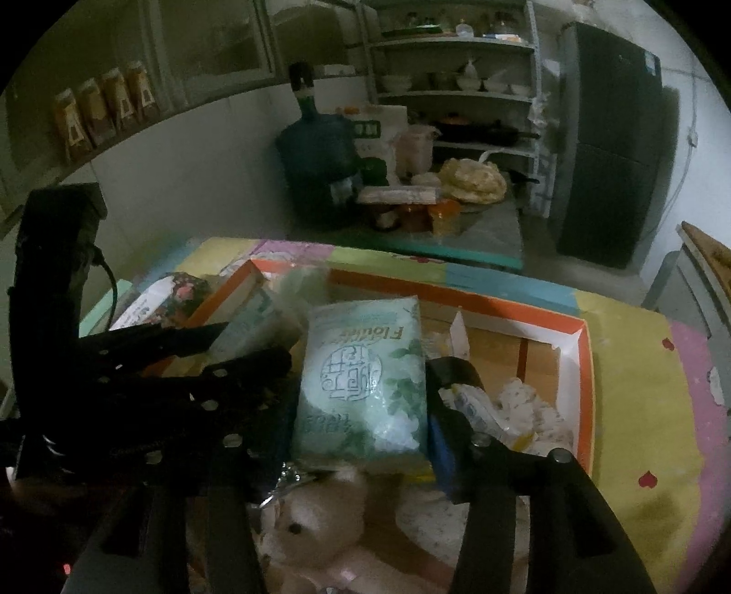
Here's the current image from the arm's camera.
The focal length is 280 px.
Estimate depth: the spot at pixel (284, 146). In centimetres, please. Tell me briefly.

That's 79.3cm.

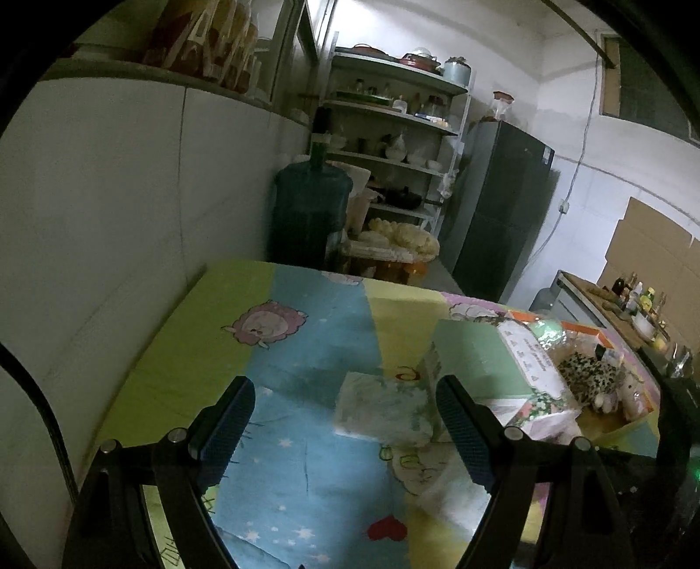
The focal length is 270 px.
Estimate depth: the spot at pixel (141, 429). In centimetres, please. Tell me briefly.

That's 14.9cm.

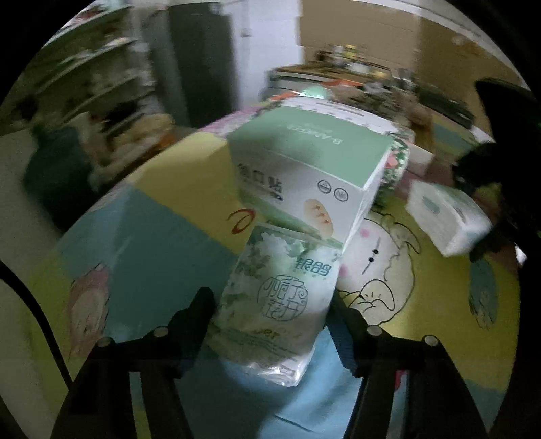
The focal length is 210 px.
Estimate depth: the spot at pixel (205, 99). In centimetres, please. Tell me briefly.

That's 155.5cm.

